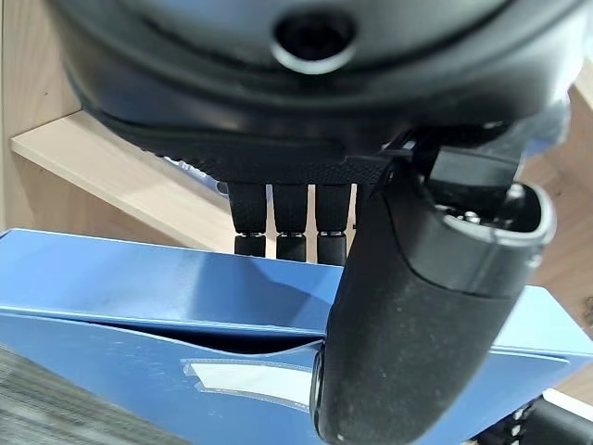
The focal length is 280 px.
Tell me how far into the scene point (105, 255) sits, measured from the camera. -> Approximately 111 mm
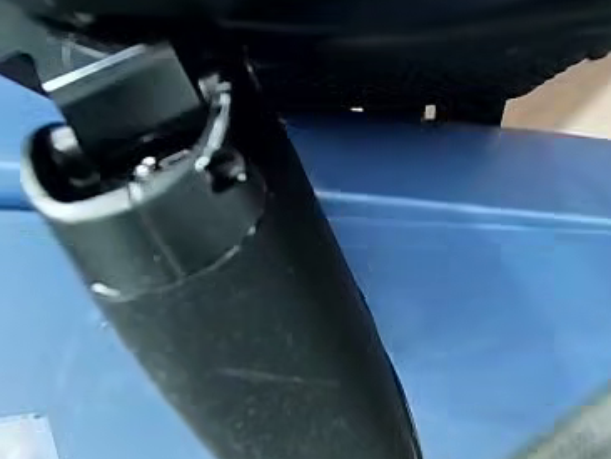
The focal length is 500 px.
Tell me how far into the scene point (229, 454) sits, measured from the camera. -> Approximately 89 mm
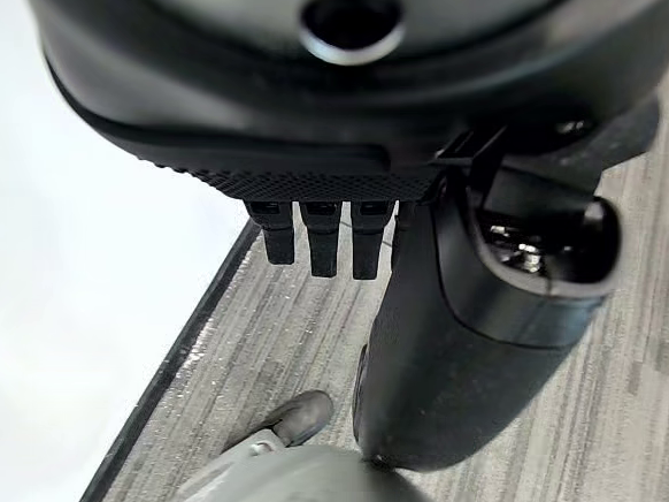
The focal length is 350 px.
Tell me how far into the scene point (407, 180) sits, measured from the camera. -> Approximately 61 mm
